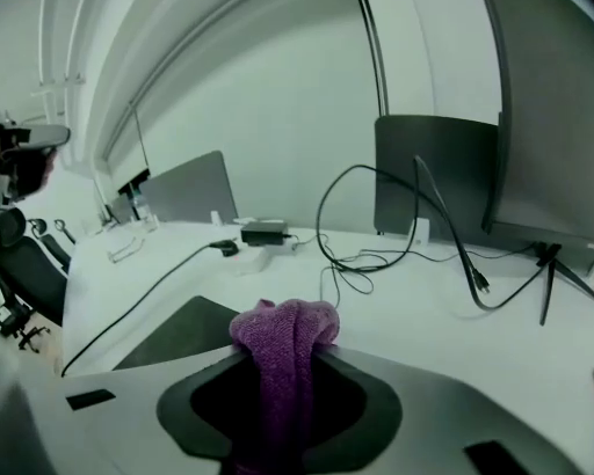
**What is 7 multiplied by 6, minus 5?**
37

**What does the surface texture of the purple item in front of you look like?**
It has a fuzzy, nubby texture like terry cloth.

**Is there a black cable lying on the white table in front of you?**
Yes, a black cable is lying on the white table.

**Give the depth of the cloth at (x=281, y=385) relative to the camera. Reply in plain English.**
Depth: 2.9 inches.

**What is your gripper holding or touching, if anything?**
A purple cloth

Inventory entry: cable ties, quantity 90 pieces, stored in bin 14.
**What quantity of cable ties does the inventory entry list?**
The entry lists 90 pieces of cable ties.

**Distance between point (x=296, y=110) and the cloth at (x=281, y=385) please
Reply in plain English.**
Roughly 29.9 inches in a straight line.

